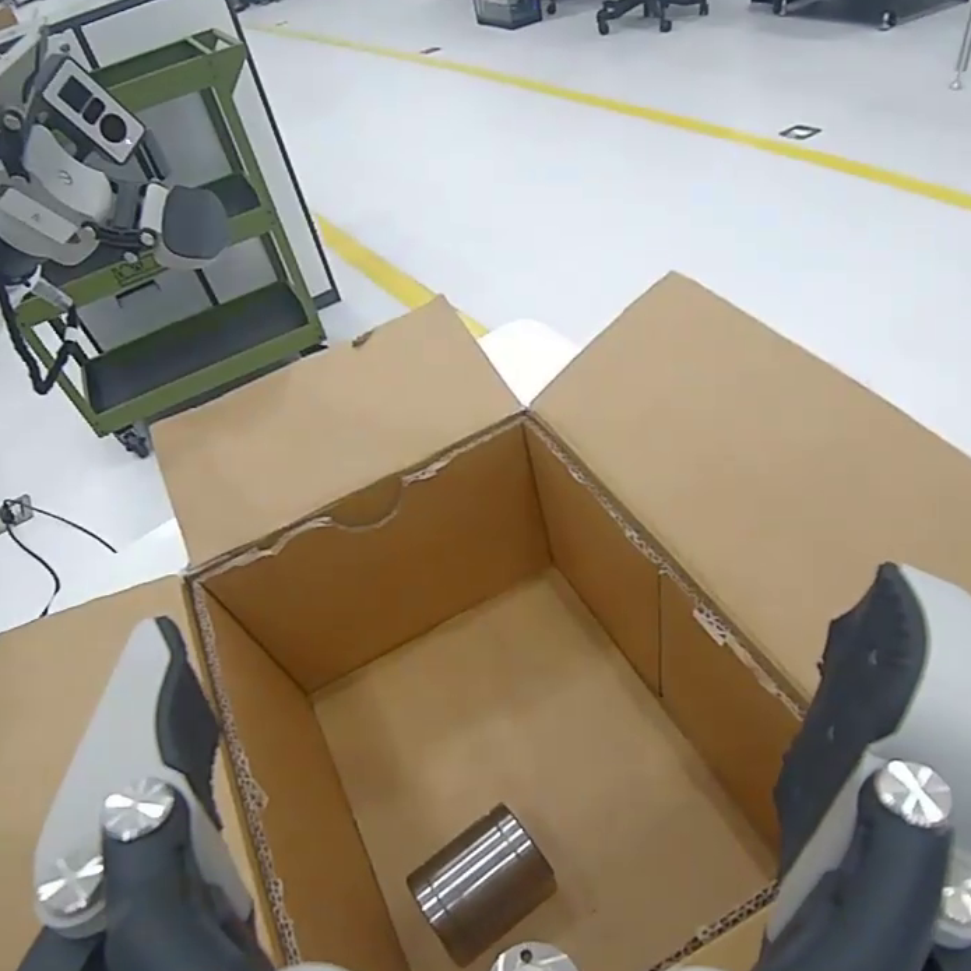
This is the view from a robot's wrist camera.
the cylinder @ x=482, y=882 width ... 3 inches
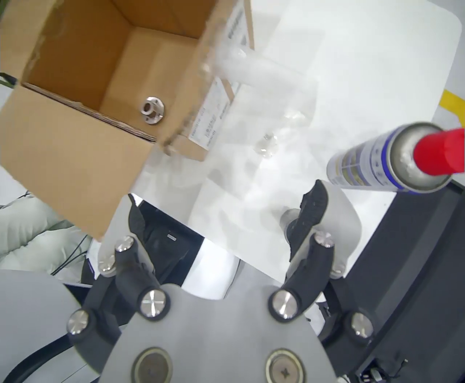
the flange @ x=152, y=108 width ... 2 inches
